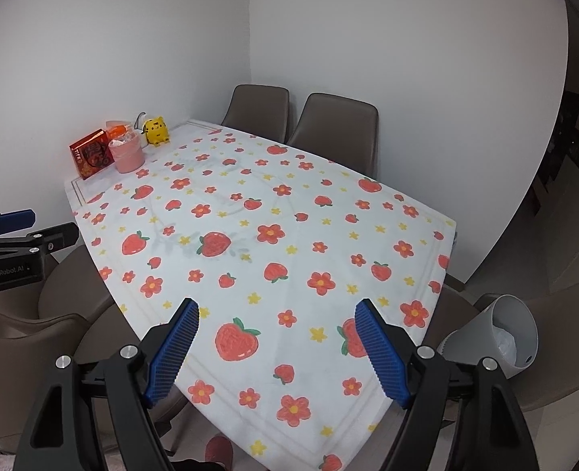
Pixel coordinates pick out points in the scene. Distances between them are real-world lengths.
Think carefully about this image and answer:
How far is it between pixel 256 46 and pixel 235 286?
1473mm

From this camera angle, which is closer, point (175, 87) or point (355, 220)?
point (355, 220)

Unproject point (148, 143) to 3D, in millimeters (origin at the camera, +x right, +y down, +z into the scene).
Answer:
(-653, -437, 972)

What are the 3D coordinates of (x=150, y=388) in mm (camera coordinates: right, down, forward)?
(-46, 51, 61)

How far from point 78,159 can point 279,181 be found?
0.851 m

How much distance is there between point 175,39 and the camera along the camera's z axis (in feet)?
2.772

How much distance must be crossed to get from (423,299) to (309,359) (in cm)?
27.9

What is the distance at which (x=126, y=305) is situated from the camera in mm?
422

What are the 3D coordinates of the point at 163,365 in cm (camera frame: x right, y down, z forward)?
(-4.6, 4.8, 7.4)

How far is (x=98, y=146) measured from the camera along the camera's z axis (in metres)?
0.768

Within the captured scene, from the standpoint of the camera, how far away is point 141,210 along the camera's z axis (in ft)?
2.083

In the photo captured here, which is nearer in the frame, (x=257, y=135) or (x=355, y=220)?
(x=355, y=220)

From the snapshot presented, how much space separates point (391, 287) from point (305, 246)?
21.2 cm

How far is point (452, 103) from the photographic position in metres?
0.814

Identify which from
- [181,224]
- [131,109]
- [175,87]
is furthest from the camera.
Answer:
[175,87]

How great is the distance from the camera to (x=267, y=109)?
126.6 centimetres

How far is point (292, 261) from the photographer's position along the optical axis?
1.743 feet

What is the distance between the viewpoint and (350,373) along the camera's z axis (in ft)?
1.194

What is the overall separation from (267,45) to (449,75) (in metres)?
1.024

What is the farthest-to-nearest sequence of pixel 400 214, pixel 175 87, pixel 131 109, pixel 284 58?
pixel 284 58 → pixel 175 87 → pixel 131 109 → pixel 400 214

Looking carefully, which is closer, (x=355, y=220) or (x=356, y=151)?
(x=355, y=220)

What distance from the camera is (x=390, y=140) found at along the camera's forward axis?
3.716ft

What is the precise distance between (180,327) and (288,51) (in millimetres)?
1494
